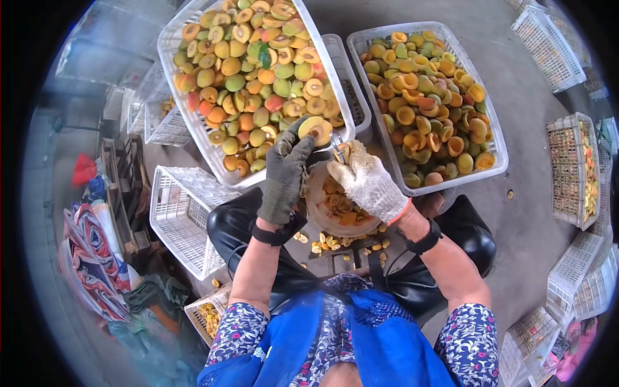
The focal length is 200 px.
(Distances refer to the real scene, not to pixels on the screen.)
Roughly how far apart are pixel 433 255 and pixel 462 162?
315 millimetres

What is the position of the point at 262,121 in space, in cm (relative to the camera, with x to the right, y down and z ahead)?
(-15.8, -20.2, 46.7)

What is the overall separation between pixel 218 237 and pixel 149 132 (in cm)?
105.9

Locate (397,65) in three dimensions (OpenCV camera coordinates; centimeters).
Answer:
(20.9, -38.0, 43.8)

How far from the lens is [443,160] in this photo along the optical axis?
1.509 ft

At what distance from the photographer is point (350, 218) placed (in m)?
0.708

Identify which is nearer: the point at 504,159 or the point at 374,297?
the point at 374,297

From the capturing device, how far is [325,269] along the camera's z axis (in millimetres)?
759

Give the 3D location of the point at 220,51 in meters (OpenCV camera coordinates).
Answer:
(-0.244, -0.349, 0.323)

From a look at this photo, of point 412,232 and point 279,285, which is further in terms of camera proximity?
point 279,285

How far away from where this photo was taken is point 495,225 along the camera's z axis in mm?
594

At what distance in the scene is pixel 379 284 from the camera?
410mm

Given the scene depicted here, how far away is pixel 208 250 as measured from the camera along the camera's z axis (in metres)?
0.647

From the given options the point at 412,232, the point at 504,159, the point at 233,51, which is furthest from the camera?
the point at 504,159

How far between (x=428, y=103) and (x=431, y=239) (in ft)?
1.003

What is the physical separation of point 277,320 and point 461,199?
0.558m

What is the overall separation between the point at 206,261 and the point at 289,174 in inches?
24.93

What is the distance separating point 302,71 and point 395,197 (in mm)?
357

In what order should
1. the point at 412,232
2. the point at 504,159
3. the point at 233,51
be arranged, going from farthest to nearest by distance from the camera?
the point at 504,159 > the point at 233,51 > the point at 412,232

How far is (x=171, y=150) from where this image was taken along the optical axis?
110.1 cm

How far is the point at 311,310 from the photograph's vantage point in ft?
0.880

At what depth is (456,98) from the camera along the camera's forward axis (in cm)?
38.7
